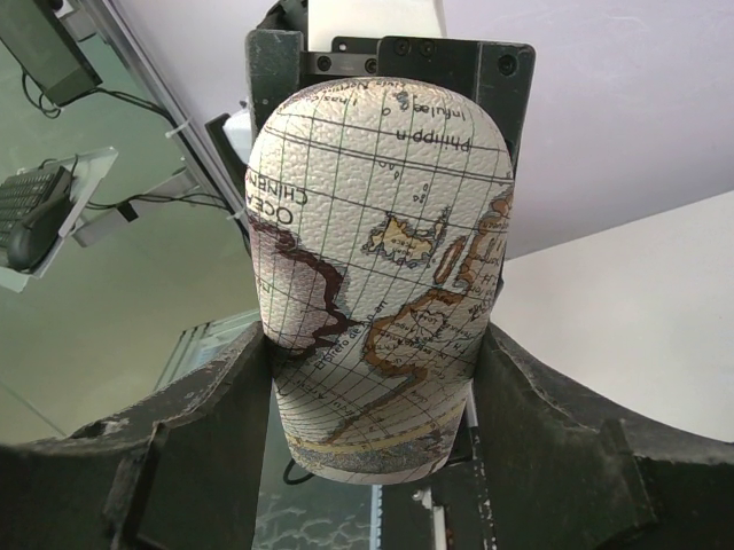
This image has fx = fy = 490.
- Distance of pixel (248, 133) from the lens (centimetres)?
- The camera is 49.5 centimetres from pixel (248, 133).
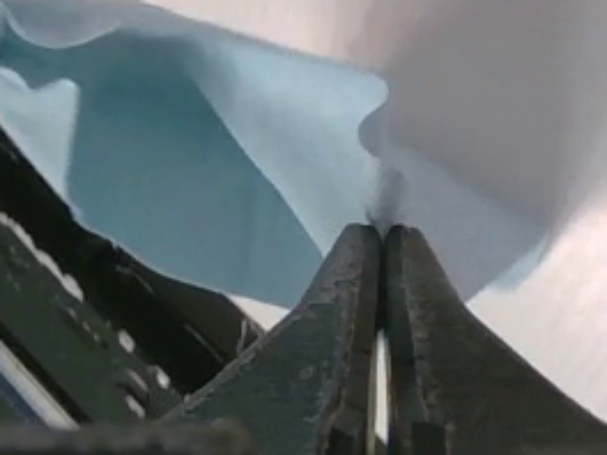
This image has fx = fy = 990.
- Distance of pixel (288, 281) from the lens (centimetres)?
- The camera is 20.9 centimetres from pixel (288, 281).
